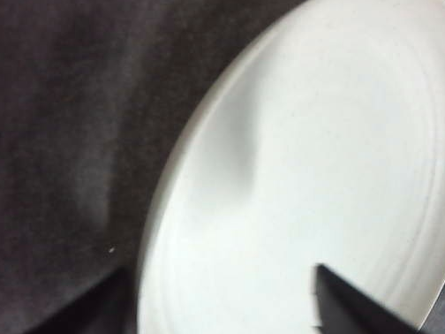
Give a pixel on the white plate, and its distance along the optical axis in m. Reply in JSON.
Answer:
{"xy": [330, 164], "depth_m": 0.177}

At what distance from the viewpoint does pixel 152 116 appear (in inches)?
5.02

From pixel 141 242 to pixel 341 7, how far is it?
0.107m

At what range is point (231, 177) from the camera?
0.462 feet

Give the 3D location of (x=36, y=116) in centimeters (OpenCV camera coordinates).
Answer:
(-5.0, -1.3, 10.8)

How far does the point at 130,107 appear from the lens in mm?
123

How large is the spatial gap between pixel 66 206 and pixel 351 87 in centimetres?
11.8

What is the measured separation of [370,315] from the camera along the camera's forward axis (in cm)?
8.8

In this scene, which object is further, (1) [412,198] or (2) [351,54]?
(1) [412,198]

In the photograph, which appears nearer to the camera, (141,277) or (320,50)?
(141,277)

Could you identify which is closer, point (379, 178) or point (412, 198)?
point (379, 178)

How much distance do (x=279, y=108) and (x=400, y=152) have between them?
3.84 inches

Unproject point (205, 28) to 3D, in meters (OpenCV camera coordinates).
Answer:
(-0.006, -0.044, 0.131)

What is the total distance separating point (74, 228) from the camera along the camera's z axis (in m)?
0.121

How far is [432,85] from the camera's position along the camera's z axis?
0.201 metres

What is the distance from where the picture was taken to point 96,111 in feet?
0.384

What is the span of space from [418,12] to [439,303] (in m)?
0.229

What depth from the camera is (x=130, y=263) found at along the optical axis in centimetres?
13.6
